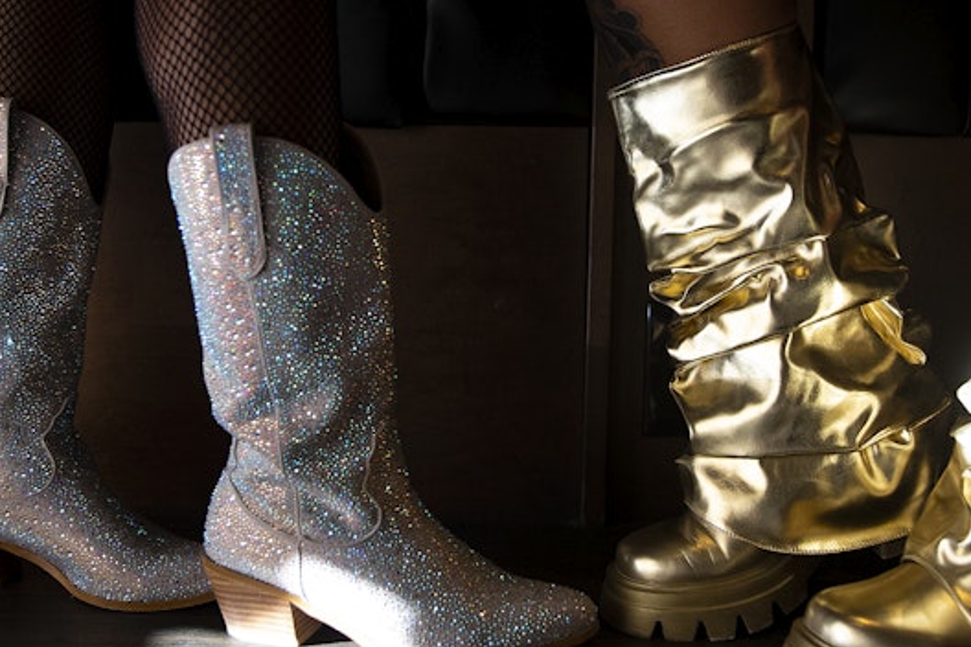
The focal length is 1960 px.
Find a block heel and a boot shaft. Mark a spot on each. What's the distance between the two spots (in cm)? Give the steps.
Block heel: pixel (258, 609), depth ≈ 127.7 cm
Boot shaft: pixel (10, 295), depth ≈ 136.4 cm
Offset across the image ≈ 27.5 cm
Depth offset = 136.4 - 127.7 = 8.7 cm
Distance = √(offset across the image² + depth offset²) = √(27.5² + 8.7²) = 28.8 cm
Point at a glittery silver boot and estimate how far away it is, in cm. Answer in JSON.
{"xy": [328, 427], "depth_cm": 124.0}
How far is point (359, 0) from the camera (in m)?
1.607
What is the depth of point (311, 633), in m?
1.289
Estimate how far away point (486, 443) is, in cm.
167.2
